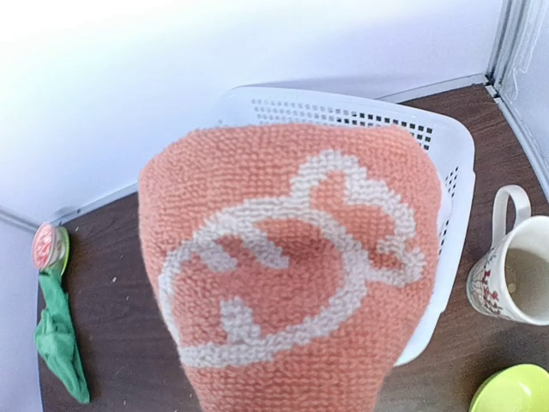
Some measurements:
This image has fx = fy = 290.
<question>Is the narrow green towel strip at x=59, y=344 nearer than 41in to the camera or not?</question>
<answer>Yes.</answer>
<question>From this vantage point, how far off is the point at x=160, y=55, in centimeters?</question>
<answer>33.1cm.</answer>
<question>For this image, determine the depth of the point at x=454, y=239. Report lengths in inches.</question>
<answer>9.4in.</answer>
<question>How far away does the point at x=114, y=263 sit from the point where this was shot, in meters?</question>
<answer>0.503m.</answer>
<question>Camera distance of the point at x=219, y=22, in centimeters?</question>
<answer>30.5cm.</answer>
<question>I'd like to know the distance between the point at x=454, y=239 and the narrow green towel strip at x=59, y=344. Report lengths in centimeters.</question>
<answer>69.0cm.</answer>
